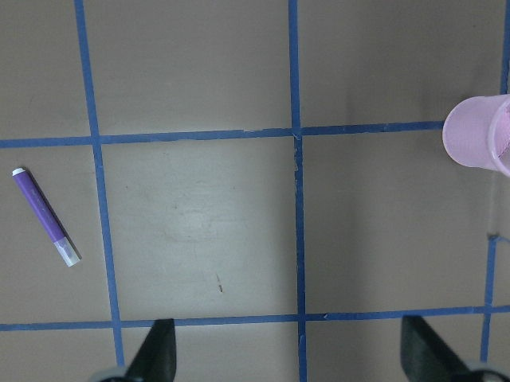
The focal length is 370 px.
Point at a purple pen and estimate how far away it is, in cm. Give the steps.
Pixel: (25, 183)
Edges: (16, 168), (74, 263)
Apparent span = √((74 − 16)² + (263 − 168)²) = 111 px
True span ≈ 13.4 cm
Depth = focal length × true span / apparent span = 370 × 13.4 / 111 = 44.7 cm
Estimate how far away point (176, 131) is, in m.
0.438
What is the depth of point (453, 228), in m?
0.457
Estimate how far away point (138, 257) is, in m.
0.466
